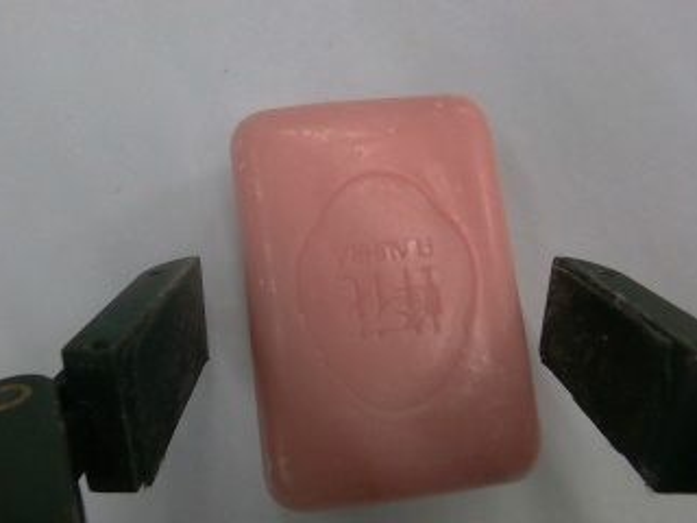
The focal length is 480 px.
Q1. What is the distance between the spot at pixel (323, 219) and the spot at pixel (94, 336), measured point to point?
A: 26 millimeters B: 43 millimeters
A1. B

Q2. What's the camera's distance to the spot at pixel (323, 219)?
A: 156 millimeters B: 88 millimeters
A2. B

Q3. What's the camera depth reading for the spot at pixel (345, 29)?
A: 122 millimeters B: 215 millimeters C: 378 millimeters D: 70 millimeters
A3. A

Q4. What's the distance to the spot at pixel (615, 232) from the camera position?
A: 119 millimeters B: 203 millimeters
A4. A

Q5. Give me the direct distance from the spot at pixel (526, 73) to the spot at pixel (345, 29).
A: 28 millimeters B: 48 millimeters
A5. B

Q6. Compute the depth of the spot at pixel (526, 73) in camera coordinates.
A: 123 millimeters B: 271 millimeters
A6. A

Q7. Please verify whether the lens is less than 30 millimeters from the spot at pixel (94, 336).
A: Yes B: No
A7. B

